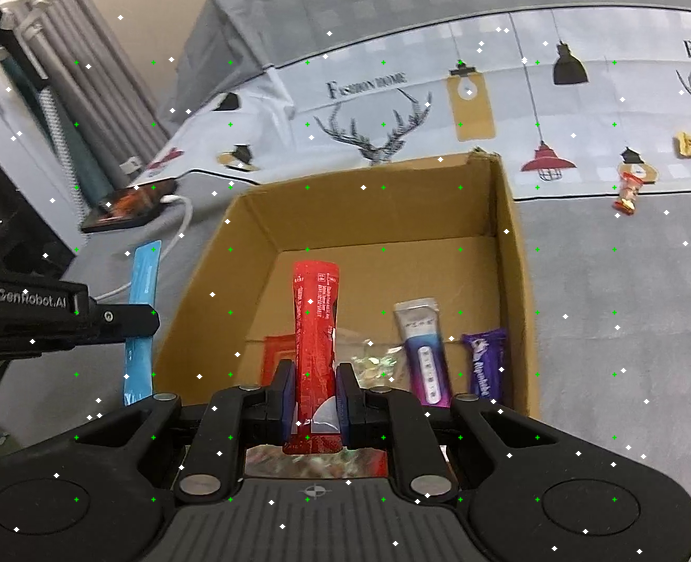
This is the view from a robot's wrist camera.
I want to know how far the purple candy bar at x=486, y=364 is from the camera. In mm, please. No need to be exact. 287
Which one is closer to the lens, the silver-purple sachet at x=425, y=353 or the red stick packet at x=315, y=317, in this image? red stick packet
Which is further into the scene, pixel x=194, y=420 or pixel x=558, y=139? pixel x=558, y=139
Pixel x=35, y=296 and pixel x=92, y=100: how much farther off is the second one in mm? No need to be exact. 596
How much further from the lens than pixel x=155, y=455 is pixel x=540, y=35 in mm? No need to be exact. 370
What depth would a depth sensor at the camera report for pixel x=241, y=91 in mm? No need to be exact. 592
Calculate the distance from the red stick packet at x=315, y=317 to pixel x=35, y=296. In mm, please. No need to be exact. 114
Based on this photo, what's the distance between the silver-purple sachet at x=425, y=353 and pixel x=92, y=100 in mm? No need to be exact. 912
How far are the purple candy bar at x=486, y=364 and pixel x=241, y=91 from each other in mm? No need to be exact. 567
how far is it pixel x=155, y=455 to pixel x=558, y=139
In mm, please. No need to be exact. 586
